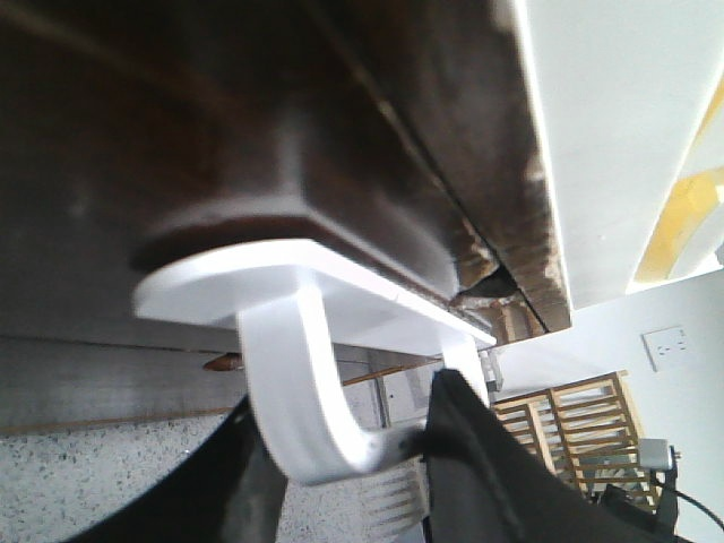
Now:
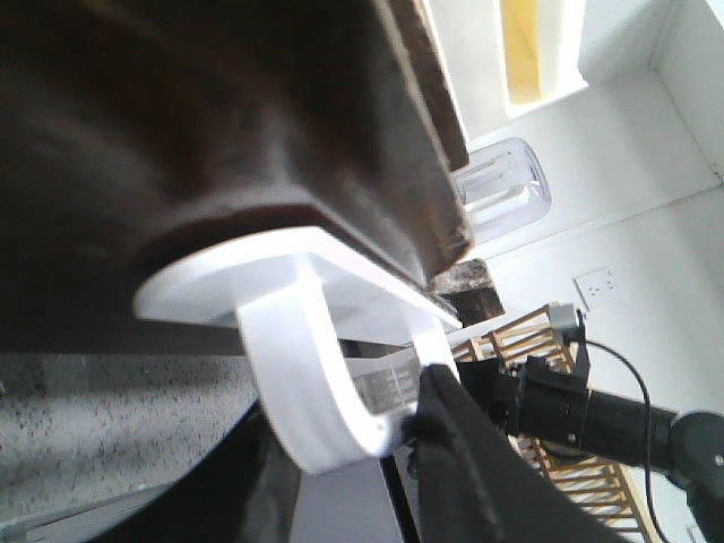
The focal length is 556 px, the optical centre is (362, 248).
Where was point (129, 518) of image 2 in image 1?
on the gripper
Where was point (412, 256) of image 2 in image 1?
moved
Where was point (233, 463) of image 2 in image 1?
on the gripper
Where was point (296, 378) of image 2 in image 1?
moved
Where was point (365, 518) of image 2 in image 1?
out of view
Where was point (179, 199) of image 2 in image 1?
on the gripper
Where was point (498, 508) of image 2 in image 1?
on the gripper
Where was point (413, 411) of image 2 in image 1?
on the gripper
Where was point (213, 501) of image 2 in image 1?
on the gripper
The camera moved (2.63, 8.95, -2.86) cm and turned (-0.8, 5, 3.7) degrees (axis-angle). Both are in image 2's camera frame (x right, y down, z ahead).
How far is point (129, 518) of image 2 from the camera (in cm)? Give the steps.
Match in image 1: it moves with the camera, so can't triangulate
Estimated depth ≈ 6.5 cm
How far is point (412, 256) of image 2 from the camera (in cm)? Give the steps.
Match in image 1: it moved, so can't triangulate
Estimated depth ≈ 11.2 cm
